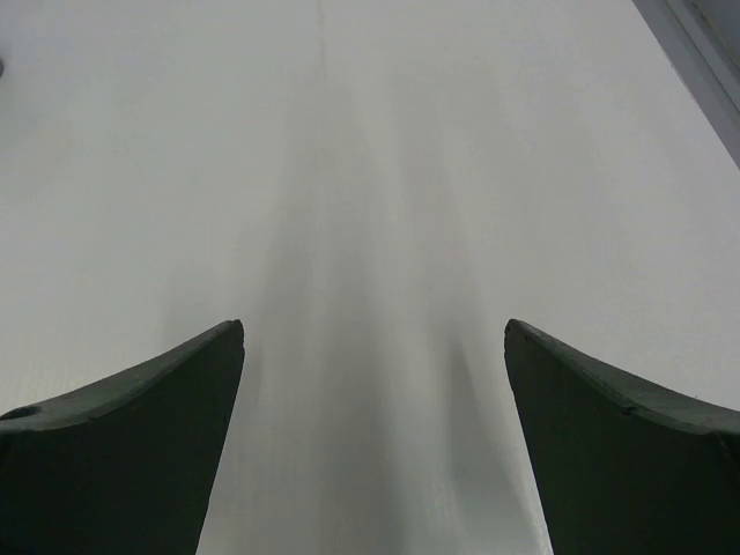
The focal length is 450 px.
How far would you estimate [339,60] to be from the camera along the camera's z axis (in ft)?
1.018

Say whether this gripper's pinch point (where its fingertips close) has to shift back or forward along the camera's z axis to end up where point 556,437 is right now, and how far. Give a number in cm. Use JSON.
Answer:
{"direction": "back", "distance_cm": 4.2}

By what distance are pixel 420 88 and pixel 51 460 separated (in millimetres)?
284

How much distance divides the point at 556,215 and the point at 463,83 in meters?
0.114

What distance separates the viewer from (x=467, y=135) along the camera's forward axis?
0.269 meters

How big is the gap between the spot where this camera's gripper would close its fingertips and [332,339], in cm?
6.9

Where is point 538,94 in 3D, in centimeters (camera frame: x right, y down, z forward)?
(10.2, -11.7, 28.2)

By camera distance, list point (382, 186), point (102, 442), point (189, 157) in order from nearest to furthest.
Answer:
point (102, 442)
point (382, 186)
point (189, 157)

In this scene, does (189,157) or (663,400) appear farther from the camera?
(189,157)

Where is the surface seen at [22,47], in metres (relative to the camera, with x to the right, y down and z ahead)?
(-0.269, -0.177, 0.342)

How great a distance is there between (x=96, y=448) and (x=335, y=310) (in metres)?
0.152

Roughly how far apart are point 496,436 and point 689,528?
12.7 cm

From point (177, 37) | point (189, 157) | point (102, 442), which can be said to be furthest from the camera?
point (177, 37)

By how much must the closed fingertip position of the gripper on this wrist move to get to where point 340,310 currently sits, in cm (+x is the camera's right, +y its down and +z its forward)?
(-1.6, -0.2, 7.2)

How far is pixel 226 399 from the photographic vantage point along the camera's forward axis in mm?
135

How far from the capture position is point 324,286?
0.228 m

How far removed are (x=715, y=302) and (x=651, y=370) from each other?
0.050 metres

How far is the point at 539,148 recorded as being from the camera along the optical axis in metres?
0.261

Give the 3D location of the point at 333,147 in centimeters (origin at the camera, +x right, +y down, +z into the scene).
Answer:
(-2.5, -8.0, 27.3)

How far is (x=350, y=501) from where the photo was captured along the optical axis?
0.181 m

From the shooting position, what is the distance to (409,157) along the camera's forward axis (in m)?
0.265

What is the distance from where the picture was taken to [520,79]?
0.949 feet

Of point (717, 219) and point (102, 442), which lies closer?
point (102, 442)

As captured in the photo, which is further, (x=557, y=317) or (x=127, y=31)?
(x=127, y=31)

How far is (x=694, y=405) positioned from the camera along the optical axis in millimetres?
79

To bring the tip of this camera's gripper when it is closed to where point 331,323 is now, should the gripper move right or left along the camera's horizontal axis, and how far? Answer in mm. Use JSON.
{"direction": "left", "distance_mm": 20}

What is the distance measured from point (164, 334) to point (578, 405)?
7.61 inches
